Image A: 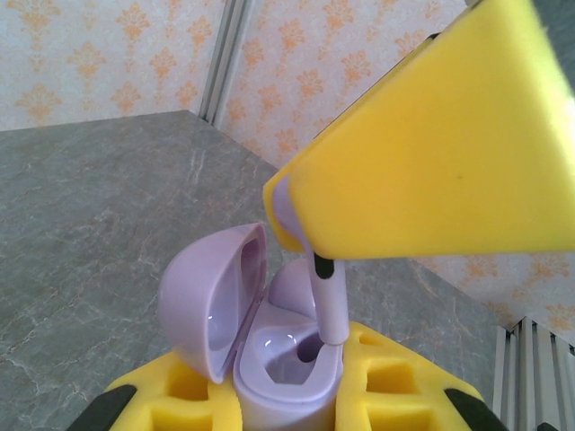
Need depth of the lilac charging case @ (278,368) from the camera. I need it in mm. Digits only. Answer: 70
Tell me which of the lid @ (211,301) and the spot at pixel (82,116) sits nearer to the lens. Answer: lid @ (211,301)
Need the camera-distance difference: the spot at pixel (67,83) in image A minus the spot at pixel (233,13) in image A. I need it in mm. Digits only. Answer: -152
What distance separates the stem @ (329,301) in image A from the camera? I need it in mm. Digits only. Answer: 64
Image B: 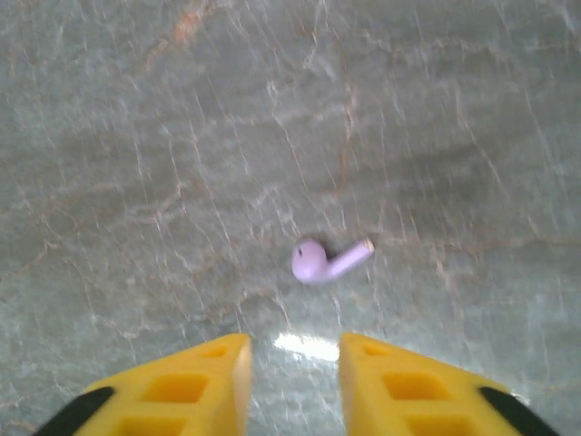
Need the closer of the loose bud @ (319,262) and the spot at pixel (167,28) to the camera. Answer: loose bud @ (319,262)
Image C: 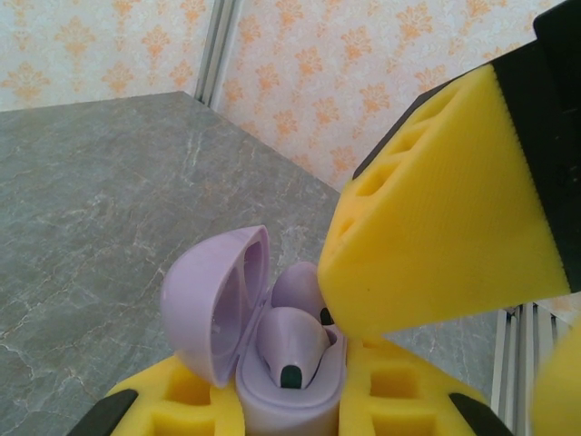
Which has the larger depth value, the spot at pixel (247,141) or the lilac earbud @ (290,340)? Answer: spot at pixel (247,141)
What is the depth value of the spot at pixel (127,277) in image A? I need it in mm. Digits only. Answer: 367
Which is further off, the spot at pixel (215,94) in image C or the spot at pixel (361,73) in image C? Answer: spot at pixel (215,94) in image C
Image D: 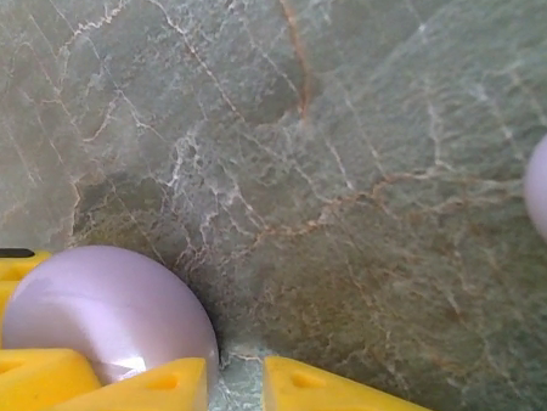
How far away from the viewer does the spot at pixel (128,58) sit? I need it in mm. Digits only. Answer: 92
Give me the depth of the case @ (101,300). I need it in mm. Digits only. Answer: 89
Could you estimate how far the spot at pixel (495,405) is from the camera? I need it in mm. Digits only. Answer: 70
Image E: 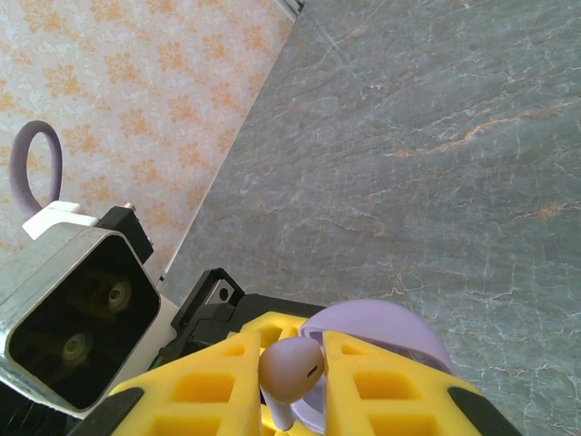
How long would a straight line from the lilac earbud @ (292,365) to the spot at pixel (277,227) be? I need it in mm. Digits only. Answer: 436
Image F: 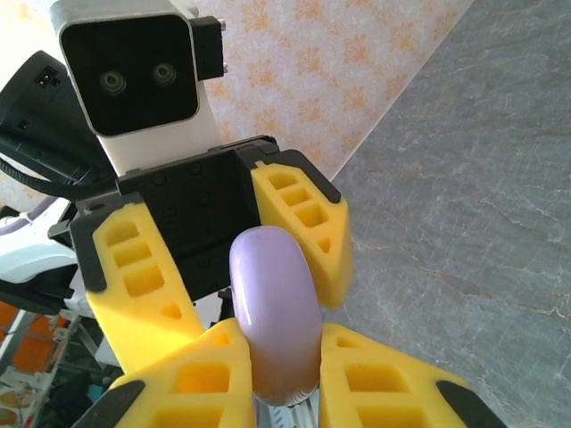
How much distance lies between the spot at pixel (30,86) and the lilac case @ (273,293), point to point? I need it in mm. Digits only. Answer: 224
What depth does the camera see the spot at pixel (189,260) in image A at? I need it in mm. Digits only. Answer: 68
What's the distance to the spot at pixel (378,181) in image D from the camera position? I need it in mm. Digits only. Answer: 69
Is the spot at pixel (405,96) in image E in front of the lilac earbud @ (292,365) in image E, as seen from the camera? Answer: No.
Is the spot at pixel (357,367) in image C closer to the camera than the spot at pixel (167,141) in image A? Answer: Yes.
